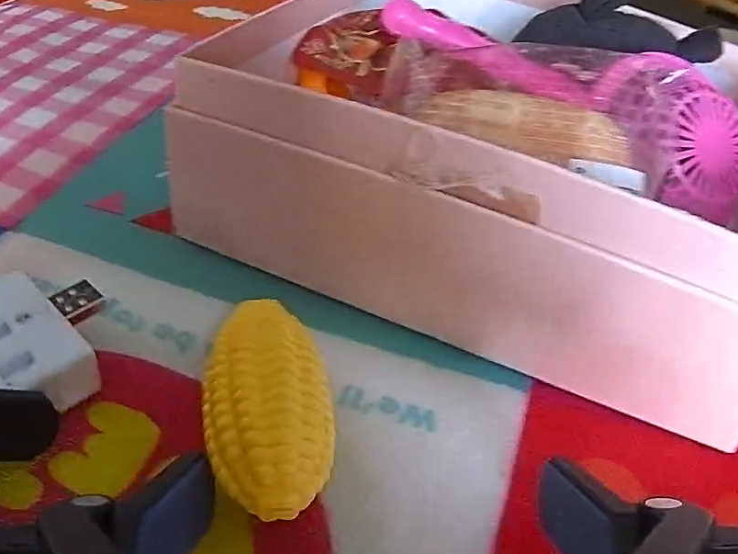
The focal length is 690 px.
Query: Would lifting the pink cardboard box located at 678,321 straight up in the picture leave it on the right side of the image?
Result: yes
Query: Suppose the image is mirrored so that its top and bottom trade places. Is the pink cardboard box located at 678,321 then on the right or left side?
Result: right
